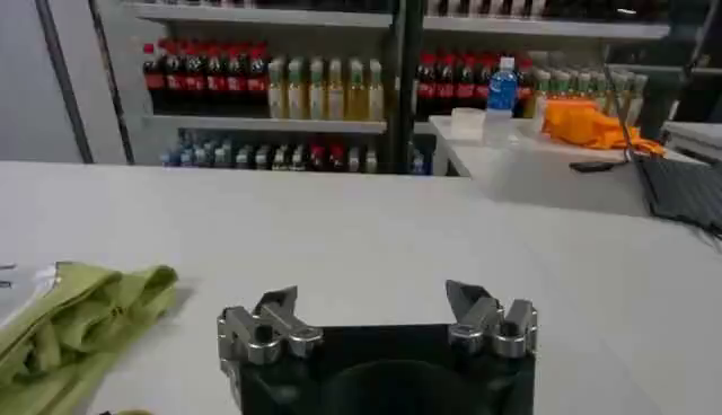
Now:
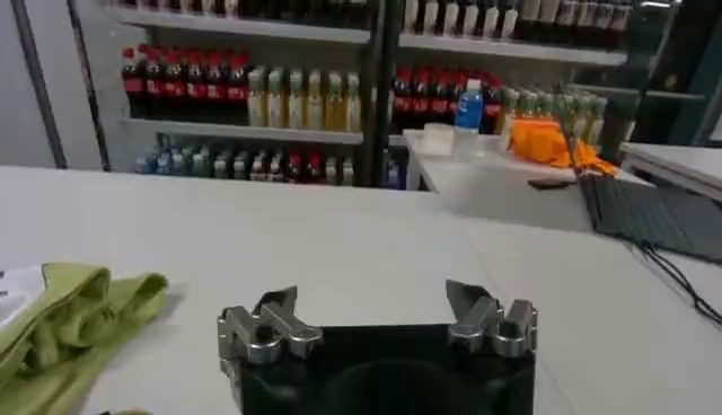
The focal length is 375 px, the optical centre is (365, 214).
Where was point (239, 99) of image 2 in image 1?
[260, 91]
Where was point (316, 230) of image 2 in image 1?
[346, 219]
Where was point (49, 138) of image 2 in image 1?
[76, 138]
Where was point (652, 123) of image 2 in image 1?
[691, 101]
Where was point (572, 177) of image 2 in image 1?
[617, 158]
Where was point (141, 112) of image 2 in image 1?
[163, 108]
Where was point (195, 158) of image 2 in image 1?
[217, 153]
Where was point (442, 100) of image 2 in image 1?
[469, 84]
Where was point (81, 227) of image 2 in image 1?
[103, 220]
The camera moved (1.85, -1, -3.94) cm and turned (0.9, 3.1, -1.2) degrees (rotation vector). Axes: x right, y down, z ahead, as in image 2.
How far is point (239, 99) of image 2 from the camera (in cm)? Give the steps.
In image 1: (260, 91)
Lens distortion: small
Without the rotation = (260, 91) rotated by (-0.9, -3.1, 1.2) degrees = (241, 93)
Shift in y = 93 - 99 = -6 px, too small to triangulate
Depth ≈ 137.1 cm
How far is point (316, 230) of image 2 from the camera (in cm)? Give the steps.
In image 1: (346, 219)
Lens distortion: small
Without the rotation = (346, 219) rotated by (-0.9, -3.1, 1.2) degrees = (325, 224)
Shift in x = 325 - 316 = 9 px, too small to triangulate
Depth ≈ 57.7 cm
